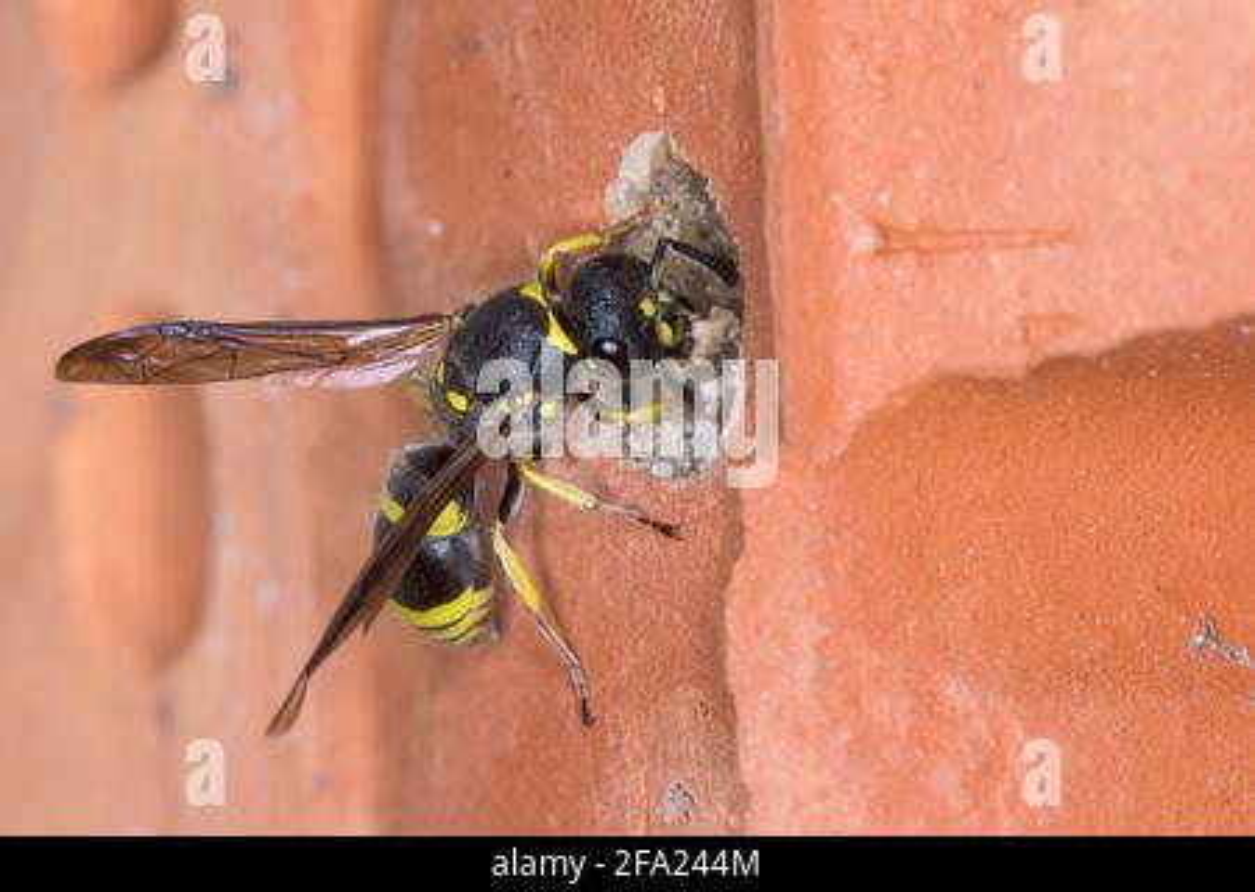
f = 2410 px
The range from the camera to the black and yellow wasp at (436, 472) is 6 cm.
In camera coordinates, the clay nest plug at (687, 296) has a depth of 5 cm.
The estimated depth of the point at (640, 589) from the camera is 5 cm.
The distance between the lens and the point at (584, 235) is 6 cm.
From the viewpoint of this photo, the point at (693, 115) is 5 cm away.
The point at (1058, 204) is at a depth of 5 cm.
